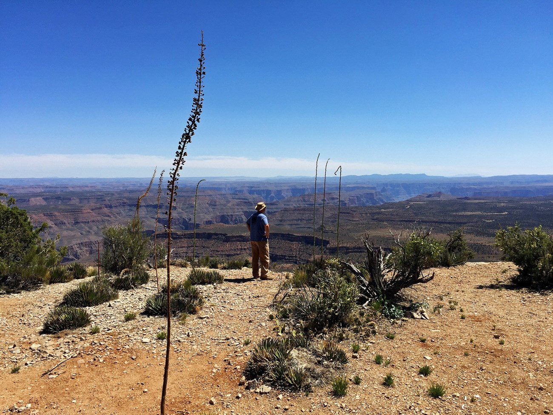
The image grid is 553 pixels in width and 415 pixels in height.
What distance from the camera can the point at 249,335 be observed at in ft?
19.7

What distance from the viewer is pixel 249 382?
14.9 feet

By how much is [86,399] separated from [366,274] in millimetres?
6568

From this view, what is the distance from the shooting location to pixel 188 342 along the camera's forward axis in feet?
19.0

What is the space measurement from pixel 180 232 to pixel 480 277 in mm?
66889

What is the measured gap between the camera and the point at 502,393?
4082 mm

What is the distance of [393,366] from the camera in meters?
4.80

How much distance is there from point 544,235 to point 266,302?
8366mm

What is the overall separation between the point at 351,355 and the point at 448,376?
1.40 m

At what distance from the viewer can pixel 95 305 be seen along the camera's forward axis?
7.39m

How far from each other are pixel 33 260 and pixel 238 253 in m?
53.6

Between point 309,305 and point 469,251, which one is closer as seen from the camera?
point 309,305

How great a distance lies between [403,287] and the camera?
7.47 meters

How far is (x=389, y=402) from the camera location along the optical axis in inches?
158

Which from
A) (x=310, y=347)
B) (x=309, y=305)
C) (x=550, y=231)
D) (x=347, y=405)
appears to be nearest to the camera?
(x=347, y=405)

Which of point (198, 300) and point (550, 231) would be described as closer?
point (198, 300)

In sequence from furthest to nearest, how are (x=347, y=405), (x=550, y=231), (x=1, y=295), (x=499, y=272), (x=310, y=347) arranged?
(x=550, y=231) → (x=499, y=272) → (x=1, y=295) → (x=310, y=347) → (x=347, y=405)

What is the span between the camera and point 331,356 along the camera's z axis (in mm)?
4953

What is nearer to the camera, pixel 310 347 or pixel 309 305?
pixel 310 347

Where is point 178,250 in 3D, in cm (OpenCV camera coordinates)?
(-1982, 865, 6312)

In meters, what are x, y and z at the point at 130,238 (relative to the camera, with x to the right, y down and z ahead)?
(-4.97, 1.04, 10.66)

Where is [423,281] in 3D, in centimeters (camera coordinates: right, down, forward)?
(339, 172, 723)

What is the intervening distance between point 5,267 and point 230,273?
616 centimetres
